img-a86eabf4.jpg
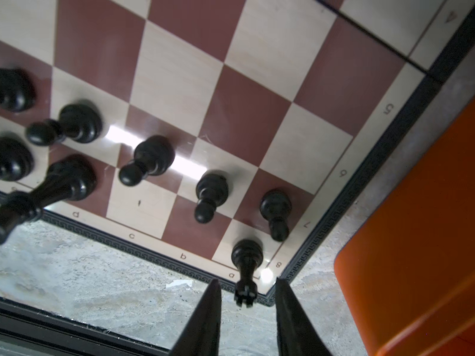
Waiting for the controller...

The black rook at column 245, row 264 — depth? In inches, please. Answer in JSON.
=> {"estimate_in": 4.1}
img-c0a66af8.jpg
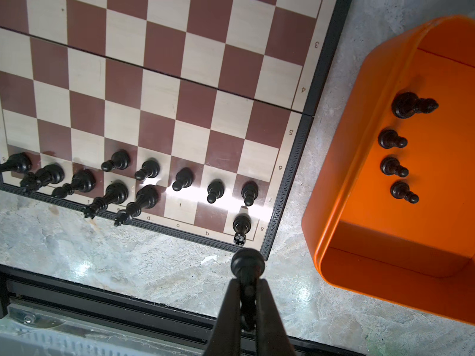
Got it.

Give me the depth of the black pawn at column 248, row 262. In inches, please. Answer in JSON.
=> {"estimate_in": 3.9}
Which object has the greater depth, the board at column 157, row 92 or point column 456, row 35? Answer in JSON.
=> {"estimate": "board at column 157, row 92"}
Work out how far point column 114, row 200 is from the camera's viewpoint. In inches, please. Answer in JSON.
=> {"estimate_in": 7.5}
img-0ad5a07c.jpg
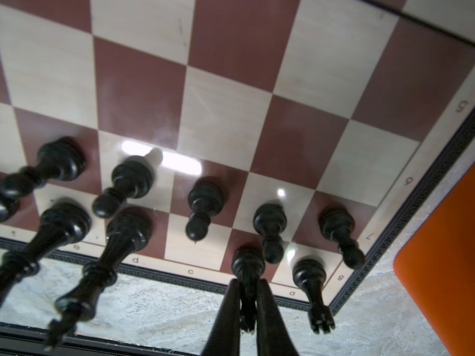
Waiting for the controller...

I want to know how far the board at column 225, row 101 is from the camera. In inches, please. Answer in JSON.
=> {"estimate_in": 2.9}
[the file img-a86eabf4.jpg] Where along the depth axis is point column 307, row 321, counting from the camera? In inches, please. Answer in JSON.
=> {"estimate_in": 2.8}
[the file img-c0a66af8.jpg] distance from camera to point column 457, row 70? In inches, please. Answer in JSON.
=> {"estimate_in": 6.0}
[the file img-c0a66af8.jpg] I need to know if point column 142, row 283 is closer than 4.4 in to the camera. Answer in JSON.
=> {"estimate": false}
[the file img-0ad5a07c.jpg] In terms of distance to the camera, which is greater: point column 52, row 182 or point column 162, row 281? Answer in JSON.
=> {"estimate": "point column 162, row 281"}
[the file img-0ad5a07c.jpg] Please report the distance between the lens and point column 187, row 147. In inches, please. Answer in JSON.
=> {"estimate_in": 3.3}
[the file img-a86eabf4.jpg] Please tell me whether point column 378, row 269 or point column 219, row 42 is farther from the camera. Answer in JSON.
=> {"estimate": "point column 378, row 269"}
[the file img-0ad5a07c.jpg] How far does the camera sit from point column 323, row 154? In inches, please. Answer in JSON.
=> {"estimate_in": 3.2}
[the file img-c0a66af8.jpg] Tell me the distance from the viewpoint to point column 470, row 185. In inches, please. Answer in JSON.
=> {"estimate_in": 7.0}
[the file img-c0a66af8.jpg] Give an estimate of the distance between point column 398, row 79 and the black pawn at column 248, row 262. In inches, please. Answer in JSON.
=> {"estimate_in": 5.2}
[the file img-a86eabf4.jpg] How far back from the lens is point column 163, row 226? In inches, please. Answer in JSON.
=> {"estimate_in": 4.4}
